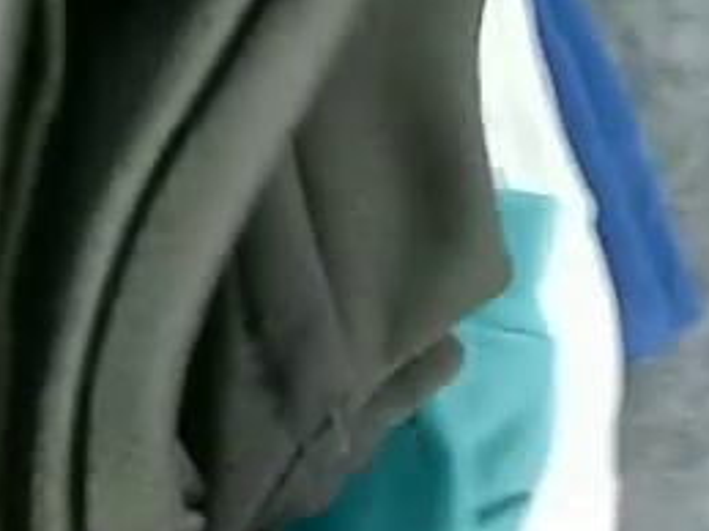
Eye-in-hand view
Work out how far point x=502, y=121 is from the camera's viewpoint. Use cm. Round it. 19 cm
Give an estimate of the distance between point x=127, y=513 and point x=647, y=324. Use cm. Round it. 14 cm
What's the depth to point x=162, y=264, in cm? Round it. 11 cm
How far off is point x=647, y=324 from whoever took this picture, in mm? 225 mm
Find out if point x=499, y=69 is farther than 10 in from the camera No
